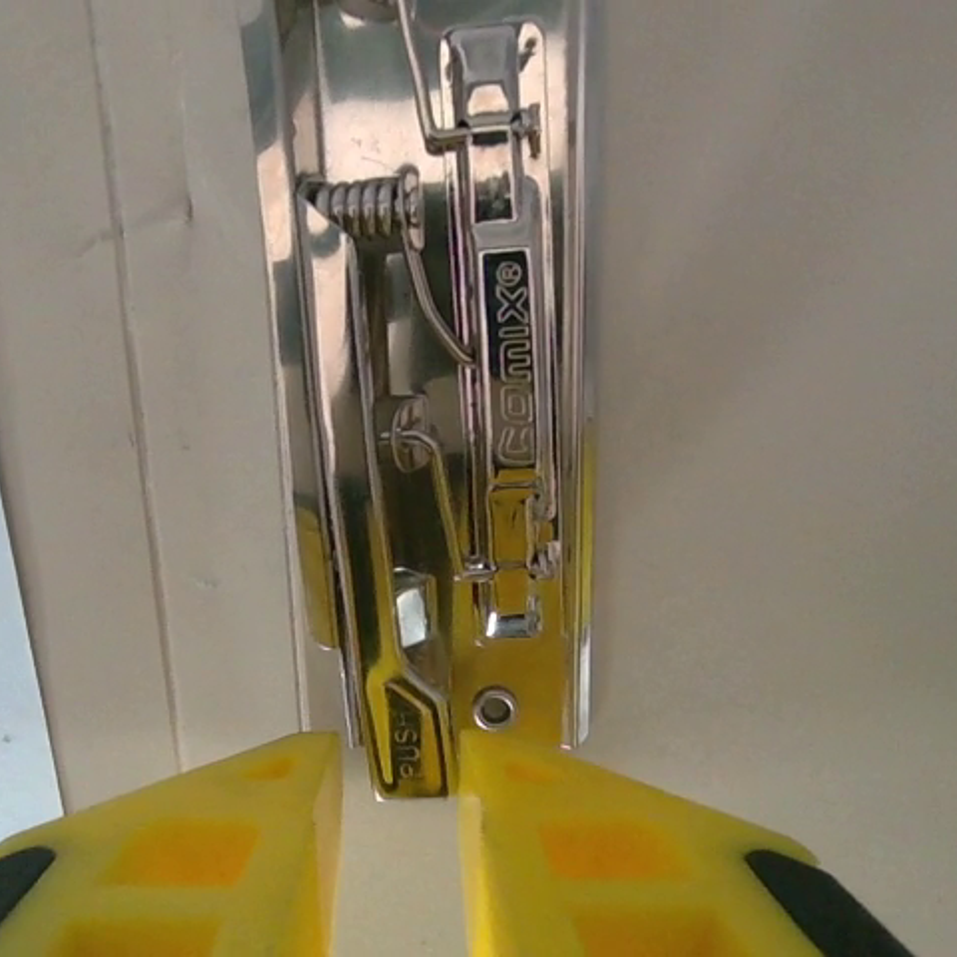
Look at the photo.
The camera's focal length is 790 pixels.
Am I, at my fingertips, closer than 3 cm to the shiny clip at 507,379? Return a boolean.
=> false
